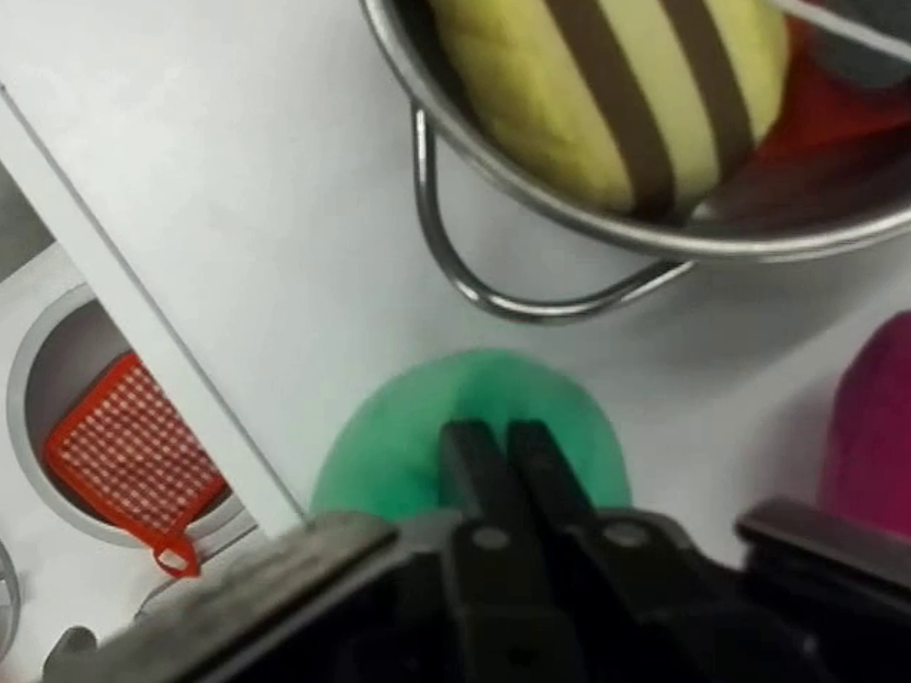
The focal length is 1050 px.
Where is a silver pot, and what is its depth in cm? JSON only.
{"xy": [790, 213], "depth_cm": 16.8}
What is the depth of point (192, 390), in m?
0.226
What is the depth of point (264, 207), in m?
0.220
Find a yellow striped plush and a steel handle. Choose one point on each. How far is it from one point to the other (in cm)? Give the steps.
Yellow striped plush: at (613, 35), depth ≈ 16.0 cm
Steel handle: at (626, 292), depth ≈ 19.7 cm
Difference across the image ≈ 3.8 cm
Depth difference = 19.7 − 16.0 = 3.7 cm
Distance = √(difference across the image² + depth difference²) = √(3.8² + 3.7²) = 5.3 cm
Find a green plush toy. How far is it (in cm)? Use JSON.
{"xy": [499, 389], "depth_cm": 18.0}
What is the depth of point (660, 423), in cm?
21.8
